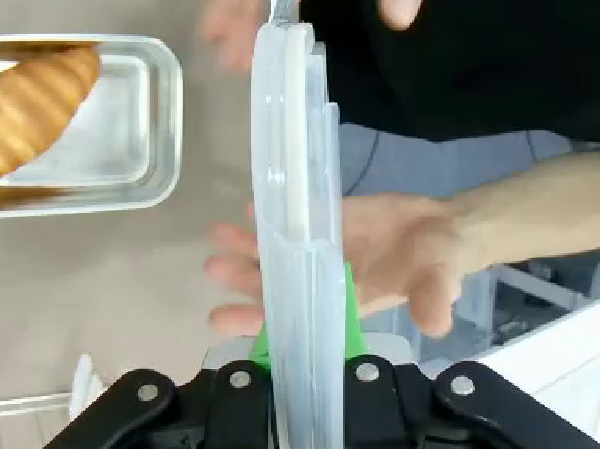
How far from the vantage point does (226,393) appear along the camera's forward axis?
4.14 inches

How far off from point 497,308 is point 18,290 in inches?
78.63

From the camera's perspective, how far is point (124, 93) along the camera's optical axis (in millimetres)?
441

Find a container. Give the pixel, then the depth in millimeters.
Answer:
[129,132], 449 millimeters

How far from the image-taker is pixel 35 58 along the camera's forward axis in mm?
353

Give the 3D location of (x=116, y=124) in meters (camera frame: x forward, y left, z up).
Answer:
(0.443, 0.150, 0.080)

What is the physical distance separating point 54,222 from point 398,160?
143.8 cm

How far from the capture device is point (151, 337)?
1.626 feet

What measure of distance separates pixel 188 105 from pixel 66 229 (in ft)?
0.48

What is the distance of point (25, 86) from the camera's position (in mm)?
339

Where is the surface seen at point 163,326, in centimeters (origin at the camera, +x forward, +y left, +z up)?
(49.9, 12.3, -9.2)

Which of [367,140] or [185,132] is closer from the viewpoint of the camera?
[185,132]

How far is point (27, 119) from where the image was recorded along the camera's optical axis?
0.34 m

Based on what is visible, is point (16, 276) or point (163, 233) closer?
point (16, 276)

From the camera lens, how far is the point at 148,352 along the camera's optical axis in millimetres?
497

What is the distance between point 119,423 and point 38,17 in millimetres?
396

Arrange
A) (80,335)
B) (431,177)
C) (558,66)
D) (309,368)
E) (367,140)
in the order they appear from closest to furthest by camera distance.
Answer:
1. (309,368)
2. (558,66)
3. (80,335)
4. (367,140)
5. (431,177)

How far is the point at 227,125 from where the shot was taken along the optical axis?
0.49 metres
